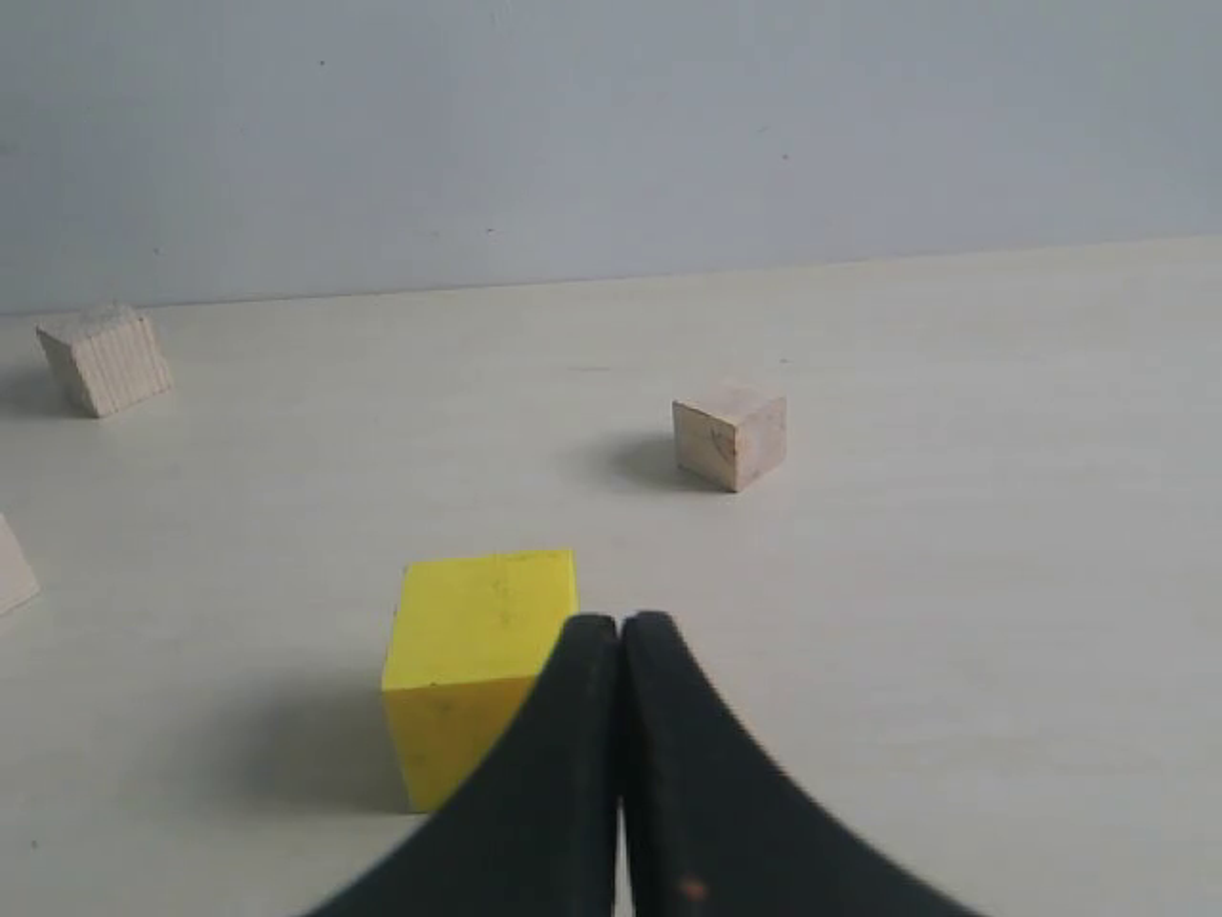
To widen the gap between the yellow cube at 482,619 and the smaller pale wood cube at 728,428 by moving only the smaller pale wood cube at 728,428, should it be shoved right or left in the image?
right

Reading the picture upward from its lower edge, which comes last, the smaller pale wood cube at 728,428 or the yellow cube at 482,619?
the smaller pale wood cube

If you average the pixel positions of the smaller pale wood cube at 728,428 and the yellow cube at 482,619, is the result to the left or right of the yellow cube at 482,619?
right

